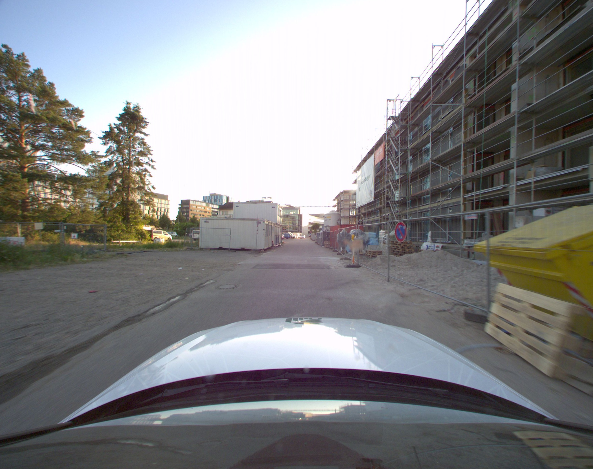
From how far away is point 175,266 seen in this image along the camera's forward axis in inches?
393

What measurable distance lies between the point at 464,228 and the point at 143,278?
16.7 m

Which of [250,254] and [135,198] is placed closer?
[250,254]

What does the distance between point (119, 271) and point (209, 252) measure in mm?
9562

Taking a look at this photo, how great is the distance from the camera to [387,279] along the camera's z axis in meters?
7.26

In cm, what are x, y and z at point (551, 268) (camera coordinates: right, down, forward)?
(336, 47, 297)

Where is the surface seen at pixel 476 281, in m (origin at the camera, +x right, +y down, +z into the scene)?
(5.50, 1.49, 6.93)

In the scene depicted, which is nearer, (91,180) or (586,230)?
(586,230)

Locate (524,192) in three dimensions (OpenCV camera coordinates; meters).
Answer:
(10.75, -1.93, 10.66)

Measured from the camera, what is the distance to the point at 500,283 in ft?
11.3

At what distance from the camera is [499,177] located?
13.7m

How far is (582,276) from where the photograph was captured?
2.87m

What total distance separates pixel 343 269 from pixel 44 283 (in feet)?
32.0

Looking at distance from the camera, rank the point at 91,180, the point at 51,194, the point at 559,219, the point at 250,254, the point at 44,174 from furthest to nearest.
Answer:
the point at 51,194, the point at 91,180, the point at 44,174, the point at 250,254, the point at 559,219

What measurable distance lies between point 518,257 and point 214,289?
259 inches

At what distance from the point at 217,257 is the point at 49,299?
30.8 feet

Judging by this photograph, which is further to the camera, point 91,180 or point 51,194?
point 51,194

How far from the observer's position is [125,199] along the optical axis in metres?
31.2

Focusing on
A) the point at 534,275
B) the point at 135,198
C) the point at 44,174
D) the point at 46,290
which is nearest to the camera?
the point at 534,275

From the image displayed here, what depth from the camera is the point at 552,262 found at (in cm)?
295

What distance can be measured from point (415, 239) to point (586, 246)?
1797 cm

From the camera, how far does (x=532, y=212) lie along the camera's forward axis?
9.37 meters

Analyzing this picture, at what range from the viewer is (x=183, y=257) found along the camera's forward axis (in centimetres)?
1361
